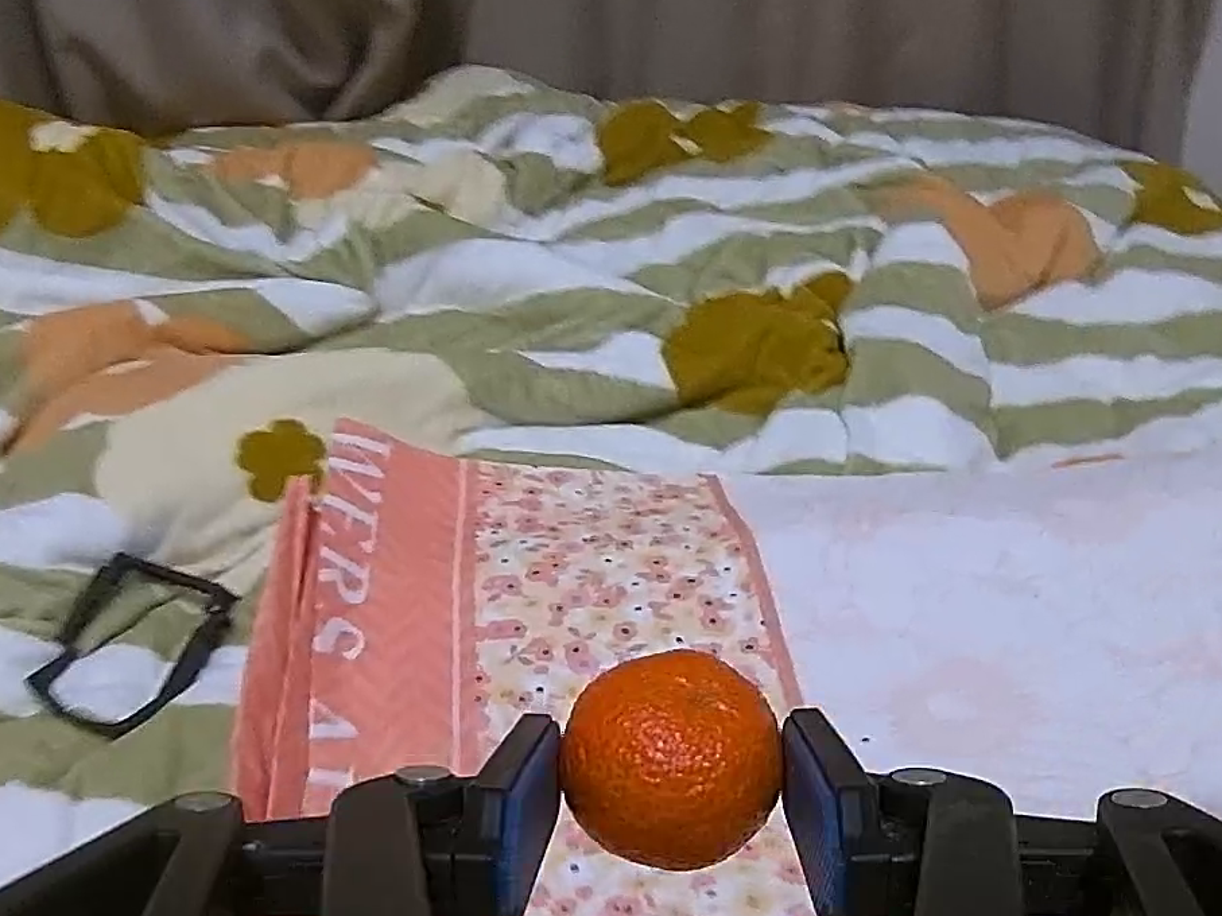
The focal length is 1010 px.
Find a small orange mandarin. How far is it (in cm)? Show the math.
Location: (670, 757)
Edges: (672, 649), (672, 872)
Apparent size = 872 − 649 = 223 px
True size ≈ 3.3 cm
Distance from the camera = focal length × true size / apparent size = 1010 × 3.3 / 223 = 14.9 cm
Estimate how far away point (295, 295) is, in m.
0.840
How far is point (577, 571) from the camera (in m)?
0.379
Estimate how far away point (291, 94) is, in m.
1.213
